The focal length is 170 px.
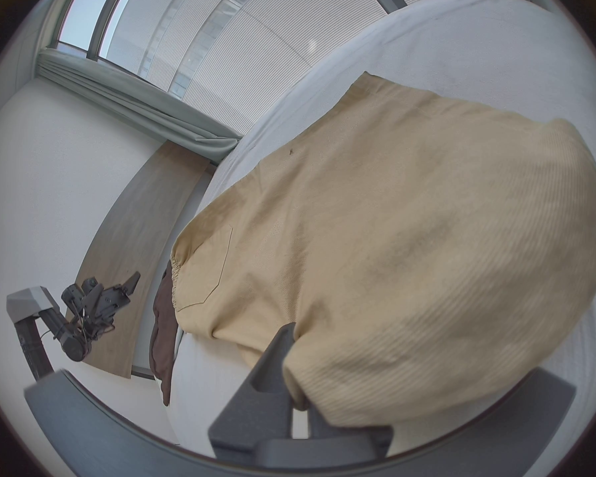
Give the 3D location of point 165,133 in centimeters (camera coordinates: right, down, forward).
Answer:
(-91.6, -72.1, 88.3)

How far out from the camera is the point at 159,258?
78.8 cm

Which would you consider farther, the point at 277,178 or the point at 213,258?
the point at 213,258

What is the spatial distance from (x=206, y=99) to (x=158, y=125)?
38.4 cm

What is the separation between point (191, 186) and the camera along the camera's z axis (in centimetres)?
105.6

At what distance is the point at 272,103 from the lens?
990mm

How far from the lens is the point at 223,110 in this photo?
102.2 cm

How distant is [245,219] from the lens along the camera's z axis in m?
0.188

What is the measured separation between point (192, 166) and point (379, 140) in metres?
1.384

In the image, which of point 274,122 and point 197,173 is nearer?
point 274,122

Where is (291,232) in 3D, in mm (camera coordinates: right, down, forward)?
(-5, -5, 124)

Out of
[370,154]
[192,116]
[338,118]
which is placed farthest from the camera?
[192,116]

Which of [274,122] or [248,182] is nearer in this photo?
[248,182]

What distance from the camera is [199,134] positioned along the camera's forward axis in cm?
98.8

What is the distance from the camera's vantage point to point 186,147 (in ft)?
3.305

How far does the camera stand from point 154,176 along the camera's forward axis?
88.3cm

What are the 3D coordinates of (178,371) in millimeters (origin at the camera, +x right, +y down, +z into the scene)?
(-255, 284, 264)

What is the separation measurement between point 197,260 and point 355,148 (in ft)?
0.908

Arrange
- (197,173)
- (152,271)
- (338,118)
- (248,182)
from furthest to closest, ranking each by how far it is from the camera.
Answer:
(197,173) → (152,271) → (248,182) → (338,118)

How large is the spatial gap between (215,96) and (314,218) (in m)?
1.411

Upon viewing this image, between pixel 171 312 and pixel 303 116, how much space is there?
539mm

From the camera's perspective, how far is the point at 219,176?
2.795 ft

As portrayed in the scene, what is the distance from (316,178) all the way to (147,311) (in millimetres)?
1015
